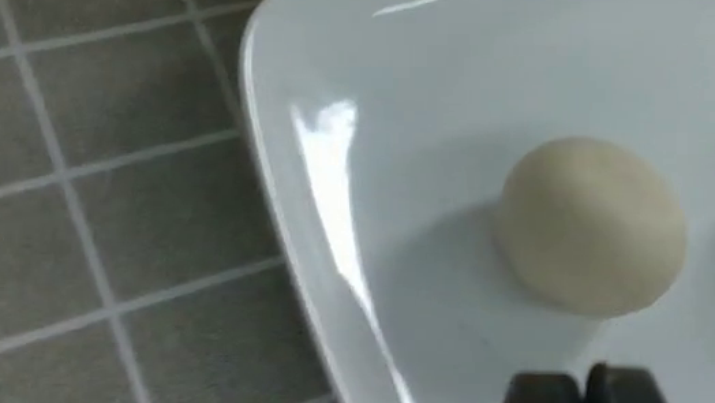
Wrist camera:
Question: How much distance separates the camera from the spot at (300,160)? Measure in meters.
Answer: 0.343 meters

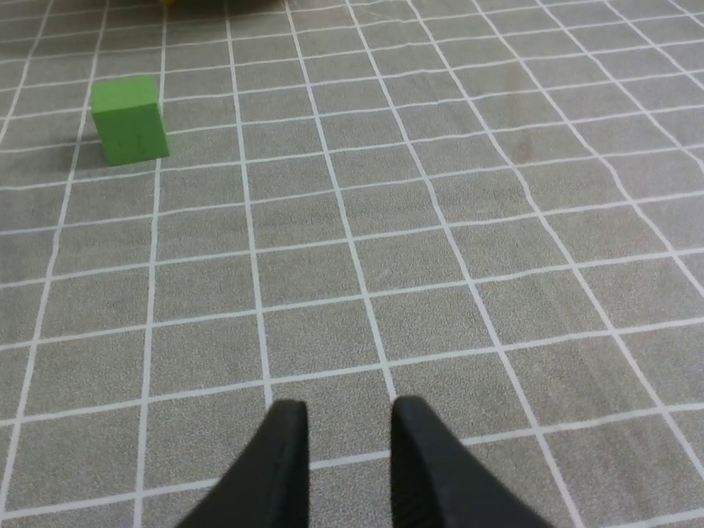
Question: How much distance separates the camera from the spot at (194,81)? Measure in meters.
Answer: 0.455 meters

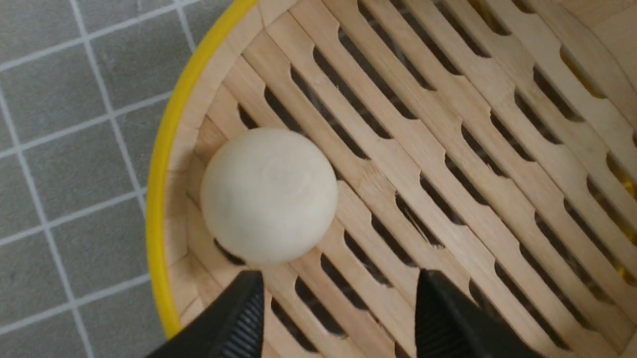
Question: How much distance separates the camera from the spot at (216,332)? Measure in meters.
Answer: 0.084 meters

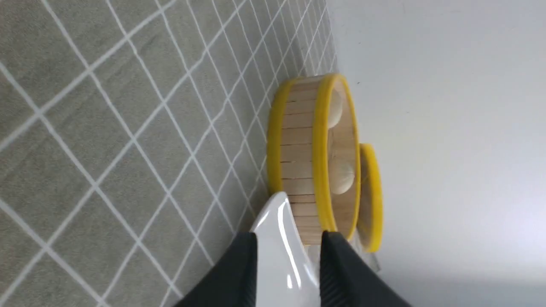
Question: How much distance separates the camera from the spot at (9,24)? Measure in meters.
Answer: 0.166 meters

